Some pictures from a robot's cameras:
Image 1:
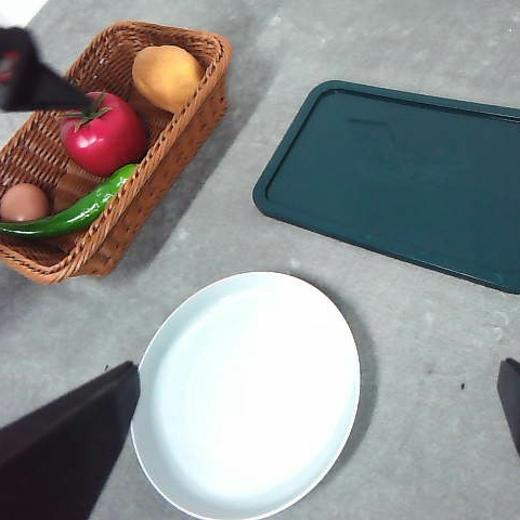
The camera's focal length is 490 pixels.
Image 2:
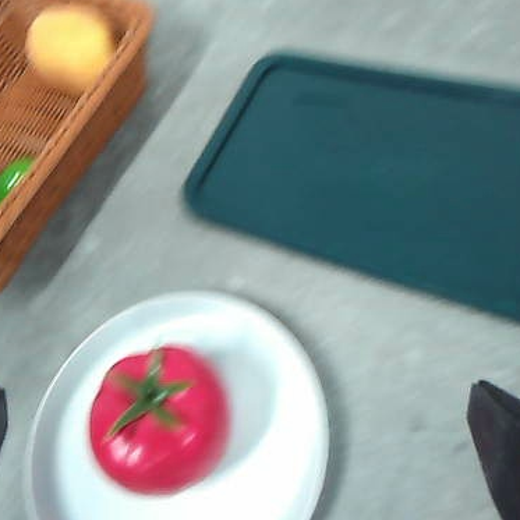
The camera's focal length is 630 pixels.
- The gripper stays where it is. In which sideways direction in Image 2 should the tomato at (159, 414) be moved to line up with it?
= right
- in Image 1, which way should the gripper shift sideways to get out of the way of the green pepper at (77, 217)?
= right
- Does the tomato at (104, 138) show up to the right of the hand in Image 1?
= No
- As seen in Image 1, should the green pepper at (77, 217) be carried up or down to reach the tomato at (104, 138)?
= up
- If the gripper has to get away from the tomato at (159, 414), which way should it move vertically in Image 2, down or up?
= up
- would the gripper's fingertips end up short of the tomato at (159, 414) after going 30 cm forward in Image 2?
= No
